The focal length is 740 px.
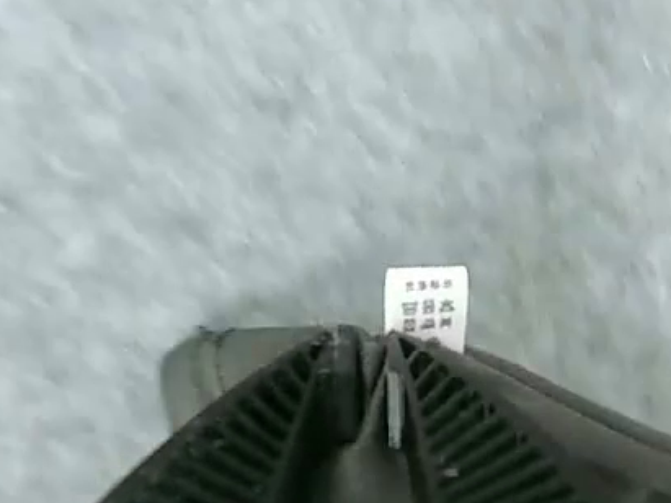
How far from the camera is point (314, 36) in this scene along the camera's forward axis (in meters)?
0.179

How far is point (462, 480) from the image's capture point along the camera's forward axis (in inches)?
3.65

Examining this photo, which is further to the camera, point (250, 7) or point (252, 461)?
point (250, 7)

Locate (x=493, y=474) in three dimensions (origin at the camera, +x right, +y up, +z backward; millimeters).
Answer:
(20, -28, -93)

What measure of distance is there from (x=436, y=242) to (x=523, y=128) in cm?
3.9

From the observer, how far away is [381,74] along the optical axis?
0.599ft

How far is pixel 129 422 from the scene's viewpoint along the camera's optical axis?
159 mm

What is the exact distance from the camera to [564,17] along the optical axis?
19.5cm

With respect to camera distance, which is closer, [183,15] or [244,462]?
[244,462]

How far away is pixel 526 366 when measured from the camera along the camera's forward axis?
182 mm

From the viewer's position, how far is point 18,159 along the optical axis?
0.159 meters

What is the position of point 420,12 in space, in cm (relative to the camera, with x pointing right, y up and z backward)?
(2.1, 6.1, -18.6)

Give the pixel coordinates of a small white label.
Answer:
(426, 304)

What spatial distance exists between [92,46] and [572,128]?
119mm

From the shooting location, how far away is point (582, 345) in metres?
0.186

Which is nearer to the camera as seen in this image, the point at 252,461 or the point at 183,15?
the point at 252,461

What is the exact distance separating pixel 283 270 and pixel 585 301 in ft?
0.259

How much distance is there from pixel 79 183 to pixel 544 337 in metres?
0.115
